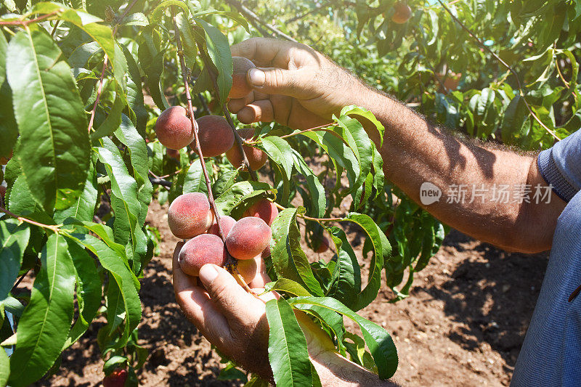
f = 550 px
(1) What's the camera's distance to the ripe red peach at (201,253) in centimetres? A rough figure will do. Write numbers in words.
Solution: sixty-three centimetres
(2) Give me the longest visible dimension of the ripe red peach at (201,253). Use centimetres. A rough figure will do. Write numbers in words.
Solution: six centimetres
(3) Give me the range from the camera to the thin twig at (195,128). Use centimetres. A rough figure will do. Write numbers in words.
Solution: sixty-eight centimetres
